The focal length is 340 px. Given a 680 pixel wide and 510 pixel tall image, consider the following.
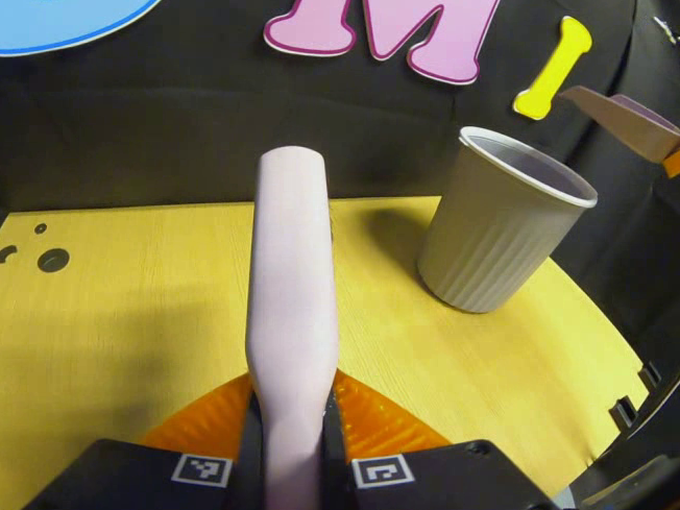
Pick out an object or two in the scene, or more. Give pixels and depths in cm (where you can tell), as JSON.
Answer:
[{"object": "lilac dustpan", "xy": [629, 124]}, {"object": "yellow wooden table", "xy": [98, 333], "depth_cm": 29.8}, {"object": "pale pink small broom", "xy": [293, 260], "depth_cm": 13.2}, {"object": "grey ribbed garbage bin", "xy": [500, 222], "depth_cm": 36.5}]

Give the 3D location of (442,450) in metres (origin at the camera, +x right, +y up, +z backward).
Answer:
(0.033, -0.067, -0.081)

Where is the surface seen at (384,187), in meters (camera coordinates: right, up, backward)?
(0.082, 0.137, -0.589)

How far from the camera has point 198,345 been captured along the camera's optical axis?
0.331 metres

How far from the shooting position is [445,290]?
0.459 m

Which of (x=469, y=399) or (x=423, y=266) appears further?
(x=423, y=266)

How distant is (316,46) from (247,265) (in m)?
0.338

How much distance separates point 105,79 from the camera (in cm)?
26.0

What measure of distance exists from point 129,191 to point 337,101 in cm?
33.9

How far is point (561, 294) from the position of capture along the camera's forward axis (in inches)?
21.28

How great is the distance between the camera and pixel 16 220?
0.355 meters

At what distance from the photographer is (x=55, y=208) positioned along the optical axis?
1.252 feet

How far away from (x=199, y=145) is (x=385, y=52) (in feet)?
0.956

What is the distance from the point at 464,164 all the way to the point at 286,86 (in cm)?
25.1

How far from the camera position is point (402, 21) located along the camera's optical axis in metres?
0.331

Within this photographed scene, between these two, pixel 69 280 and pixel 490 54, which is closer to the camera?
pixel 69 280

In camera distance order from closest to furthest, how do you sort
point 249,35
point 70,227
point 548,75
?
point 249,35 < point 70,227 < point 548,75

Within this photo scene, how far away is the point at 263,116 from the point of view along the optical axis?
1.288ft
